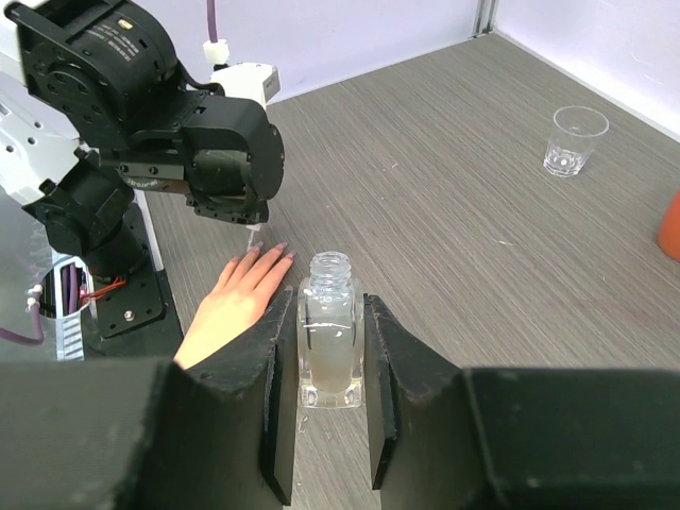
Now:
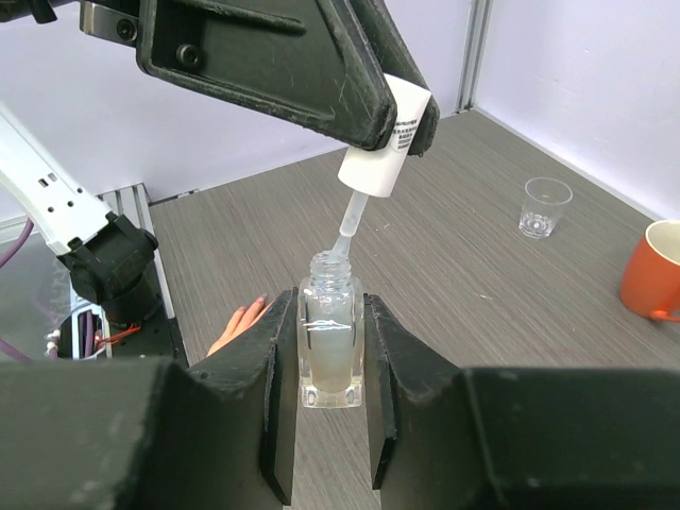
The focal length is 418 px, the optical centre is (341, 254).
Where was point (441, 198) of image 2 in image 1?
[456, 133]
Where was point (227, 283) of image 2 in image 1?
[220, 231]
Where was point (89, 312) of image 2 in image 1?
[73, 265]
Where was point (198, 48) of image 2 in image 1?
moved
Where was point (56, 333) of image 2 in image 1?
[38, 288]
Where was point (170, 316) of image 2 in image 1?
[158, 268]
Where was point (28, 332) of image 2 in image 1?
[7, 287]
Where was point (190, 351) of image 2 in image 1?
[180, 305]
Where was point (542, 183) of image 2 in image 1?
[572, 112]
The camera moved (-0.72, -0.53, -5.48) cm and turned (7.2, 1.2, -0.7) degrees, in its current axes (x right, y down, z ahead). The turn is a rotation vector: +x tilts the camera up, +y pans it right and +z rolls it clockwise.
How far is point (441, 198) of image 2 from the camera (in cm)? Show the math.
In image 1: (456, 133)
Lens distortion: small
Without the rotation = (456, 133) rotated by (-7.2, -1.2, 0.7) degrees = (445, 190)
Parallax in y = 190 − 198 = -8 px, too small to triangulate
Estimated depth ≈ 69.6 cm
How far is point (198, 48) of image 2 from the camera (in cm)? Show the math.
In image 1: it moved, so can't triangulate
Estimated depth ≈ 13.2 cm
